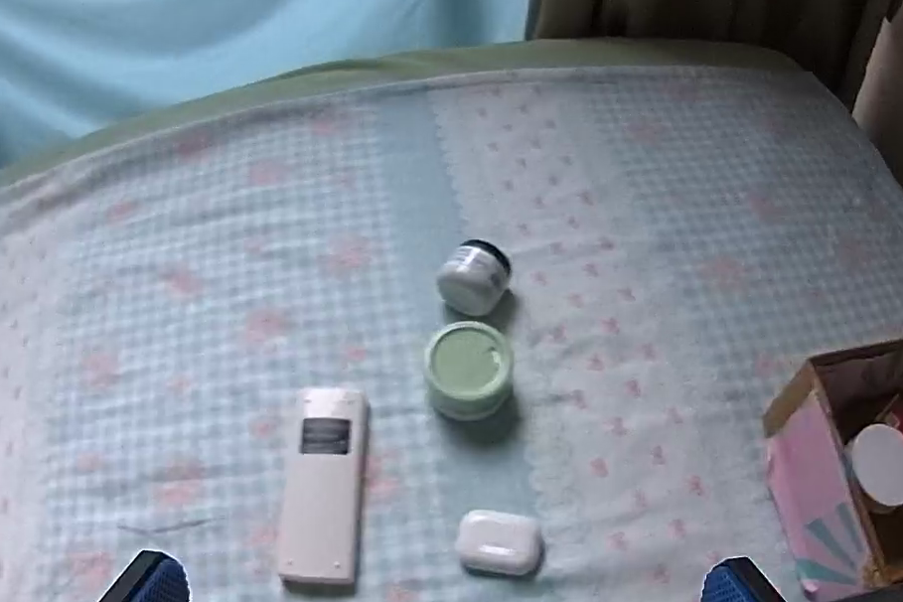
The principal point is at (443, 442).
**What is the camera-relative position of the green lid, in centimeters, with the axes x forward, y left, z up?**
[47.1, -1.4, 2.2]

**Taking the camera as the origin, where is the small jar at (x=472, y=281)? Express it as x, y, z in centimeters along x forward, y left, z up.**
[49.7, -2.0, 8.6]

